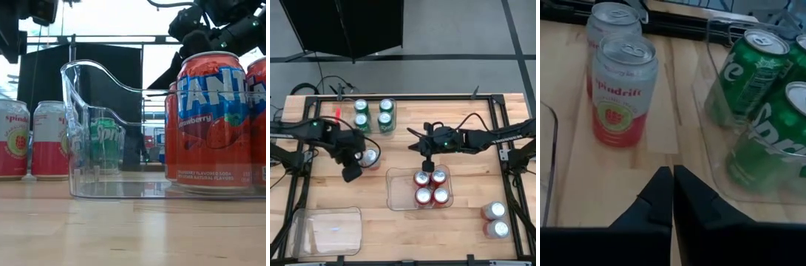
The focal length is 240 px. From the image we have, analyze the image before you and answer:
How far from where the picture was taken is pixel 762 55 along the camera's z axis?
0.917 ft

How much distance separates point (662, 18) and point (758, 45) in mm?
308

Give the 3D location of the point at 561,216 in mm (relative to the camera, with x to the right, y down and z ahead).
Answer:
(-110, 82, 224)

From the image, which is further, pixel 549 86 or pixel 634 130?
pixel 549 86

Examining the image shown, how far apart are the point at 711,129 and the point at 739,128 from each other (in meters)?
0.041

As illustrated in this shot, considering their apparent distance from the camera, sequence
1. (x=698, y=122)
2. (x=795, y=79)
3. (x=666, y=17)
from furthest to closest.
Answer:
(x=666, y=17) → (x=698, y=122) → (x=795, y=79)

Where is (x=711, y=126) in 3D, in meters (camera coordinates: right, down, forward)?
(0.055, -0.010, 0.364)

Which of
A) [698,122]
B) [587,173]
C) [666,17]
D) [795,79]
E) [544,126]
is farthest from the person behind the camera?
[666,17]

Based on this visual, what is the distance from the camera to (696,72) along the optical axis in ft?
1.477

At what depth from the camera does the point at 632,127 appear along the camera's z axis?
269 millimetres

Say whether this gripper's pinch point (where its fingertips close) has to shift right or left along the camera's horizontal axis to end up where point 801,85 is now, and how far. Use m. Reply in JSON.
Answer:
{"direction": "right", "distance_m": 0.124}

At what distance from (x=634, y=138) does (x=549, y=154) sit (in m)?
0.102

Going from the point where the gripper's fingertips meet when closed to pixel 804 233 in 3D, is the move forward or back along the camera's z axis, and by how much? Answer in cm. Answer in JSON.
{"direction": "back", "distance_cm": 7.2}

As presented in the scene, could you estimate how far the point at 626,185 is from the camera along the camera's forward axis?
0.869 ft

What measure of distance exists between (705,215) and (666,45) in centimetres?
47.2

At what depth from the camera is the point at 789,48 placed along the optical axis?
0.974 feet

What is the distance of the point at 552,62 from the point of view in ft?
1.216

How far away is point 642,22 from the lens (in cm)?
48.7

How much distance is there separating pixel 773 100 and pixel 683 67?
0.244 metres

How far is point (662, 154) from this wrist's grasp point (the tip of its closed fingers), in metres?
0.198

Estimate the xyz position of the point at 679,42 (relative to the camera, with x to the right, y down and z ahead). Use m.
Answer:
(0.012, -0.190, 0.510)

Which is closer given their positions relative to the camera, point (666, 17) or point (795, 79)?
point (795, 79)

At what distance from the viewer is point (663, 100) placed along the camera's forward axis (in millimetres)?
377

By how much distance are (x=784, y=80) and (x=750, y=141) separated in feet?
0.384

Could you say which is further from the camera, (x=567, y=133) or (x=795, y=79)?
(x=795, y=79)

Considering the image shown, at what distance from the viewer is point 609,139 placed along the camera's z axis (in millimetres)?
281

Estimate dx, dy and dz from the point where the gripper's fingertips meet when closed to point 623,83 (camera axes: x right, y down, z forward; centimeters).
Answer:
(-4.4, -6.5, 11.1)
